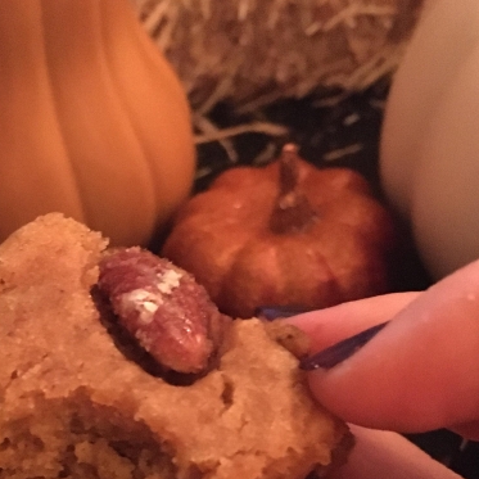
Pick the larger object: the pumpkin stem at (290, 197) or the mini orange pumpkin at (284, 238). the mini orange pumpkin
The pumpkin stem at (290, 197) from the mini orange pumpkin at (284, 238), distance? approximately 1.4 centimeters
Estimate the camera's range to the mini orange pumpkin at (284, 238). approximately 44.0 centimeters
